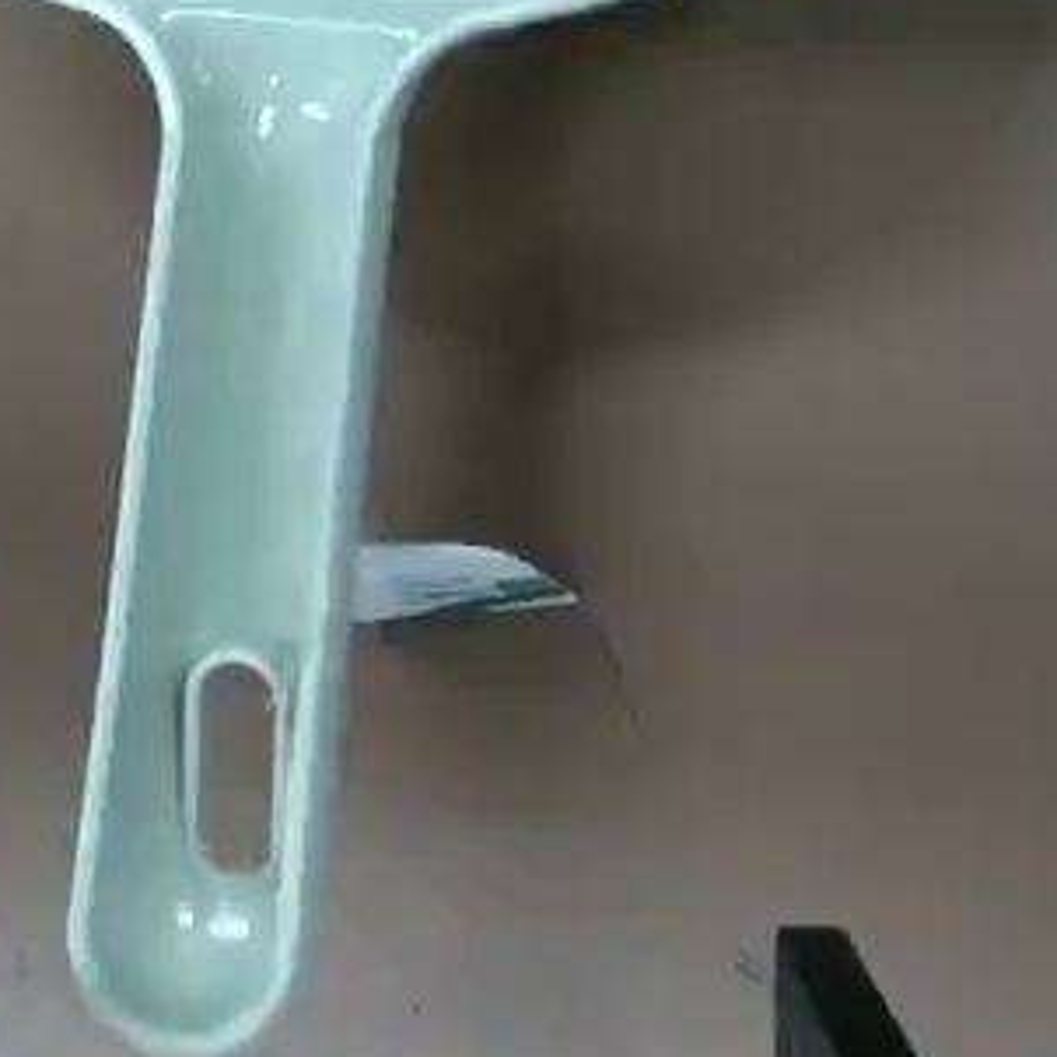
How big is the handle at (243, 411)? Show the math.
Real size ≈ 12.7 cm
Opposite edges: (179, 1053), (282, 22)
Size in the image = sqrt((282 - 179)^2 + (1053 - 22)^2) = 1036 px
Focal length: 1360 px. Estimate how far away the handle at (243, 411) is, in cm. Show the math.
Distance from the camera = focal length * real size / size in the image = 1360 * 12.7 / 1036 = 16.7 cm
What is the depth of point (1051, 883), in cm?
23.7
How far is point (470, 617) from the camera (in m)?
0.248
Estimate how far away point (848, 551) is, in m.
0.233
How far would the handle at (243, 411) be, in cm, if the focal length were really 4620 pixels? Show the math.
Distance from the camera = focal length * real size / size in the image = 4620 * 12.7 / 1036 = 56.6 cm
